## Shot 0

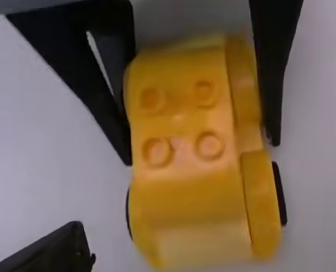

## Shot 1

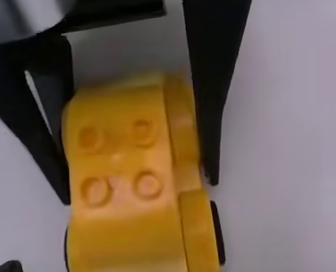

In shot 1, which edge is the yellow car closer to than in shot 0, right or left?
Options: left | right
left
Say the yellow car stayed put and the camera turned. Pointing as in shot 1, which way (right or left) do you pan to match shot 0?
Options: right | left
left
